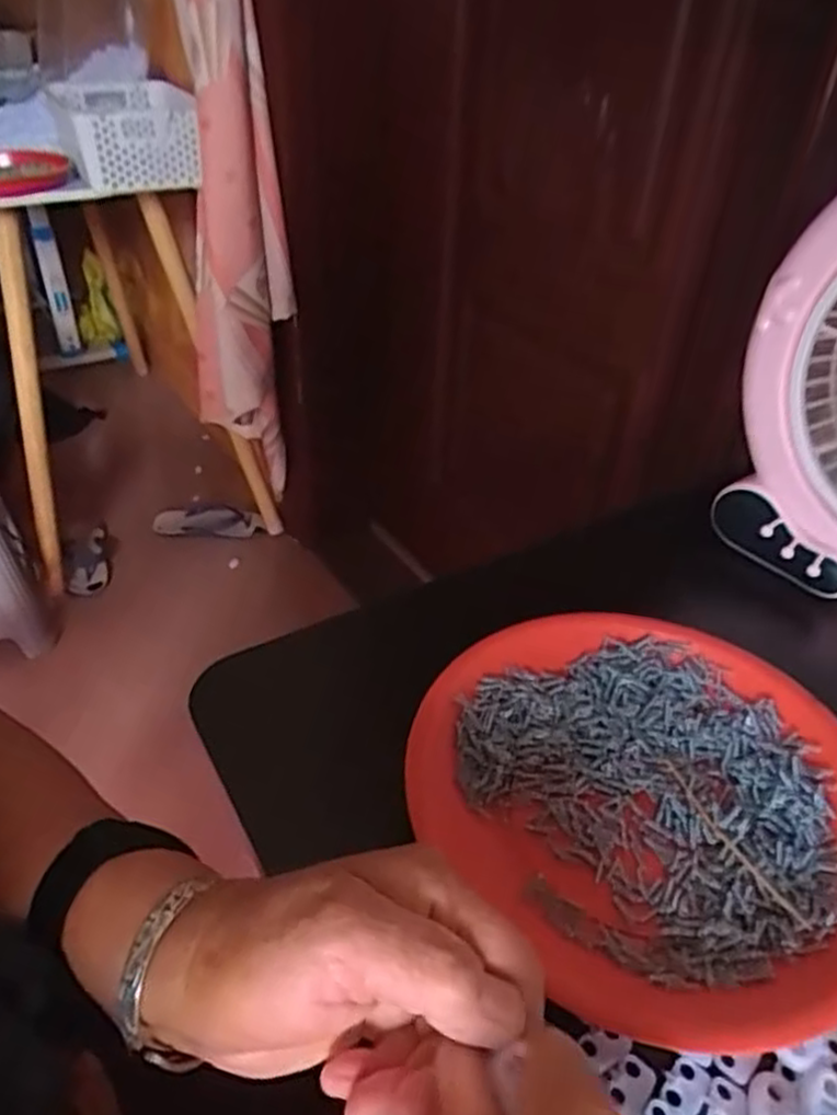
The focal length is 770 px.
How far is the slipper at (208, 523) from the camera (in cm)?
171.5
